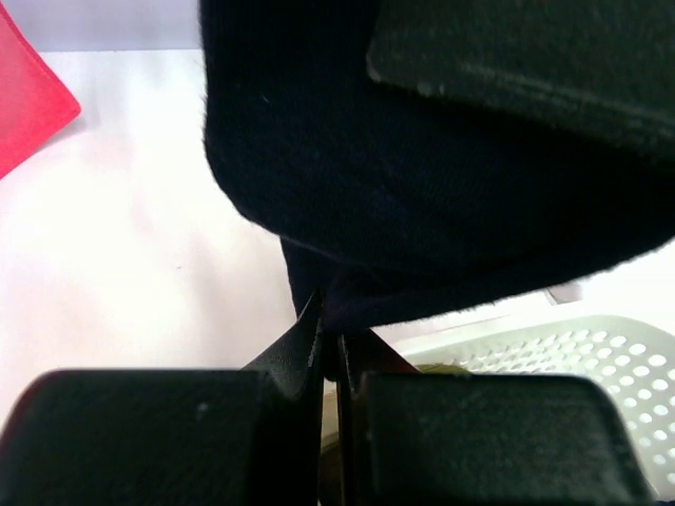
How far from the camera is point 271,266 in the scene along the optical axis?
0.33 metres

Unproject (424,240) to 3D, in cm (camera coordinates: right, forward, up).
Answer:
(1.6, 7.7, 0.3)

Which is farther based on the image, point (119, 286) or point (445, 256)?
point (119, 286)

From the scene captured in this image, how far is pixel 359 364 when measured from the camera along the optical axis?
84mm

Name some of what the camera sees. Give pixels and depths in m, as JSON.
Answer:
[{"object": "navy sock", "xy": [422, 190], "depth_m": 0.069}, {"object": "white perforated basket", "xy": [591, 348], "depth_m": 0.255}]

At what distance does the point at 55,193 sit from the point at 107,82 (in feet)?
0.57

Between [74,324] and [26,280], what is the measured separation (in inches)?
2.04

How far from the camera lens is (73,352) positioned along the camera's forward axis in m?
0.26

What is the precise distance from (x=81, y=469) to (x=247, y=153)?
0.186 ft

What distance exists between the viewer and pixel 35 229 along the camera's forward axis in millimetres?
311

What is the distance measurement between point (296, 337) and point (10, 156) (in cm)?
36.9

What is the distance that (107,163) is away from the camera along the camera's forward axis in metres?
0.37

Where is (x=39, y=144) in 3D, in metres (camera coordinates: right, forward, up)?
(-0.263, 0.360, 0.097)

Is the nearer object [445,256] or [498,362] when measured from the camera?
[445,256]

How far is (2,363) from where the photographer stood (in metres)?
0.25

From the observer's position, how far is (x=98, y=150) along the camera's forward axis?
0.38 meters

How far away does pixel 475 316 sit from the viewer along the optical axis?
1.066ft

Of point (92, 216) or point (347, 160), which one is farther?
point (92, 216)
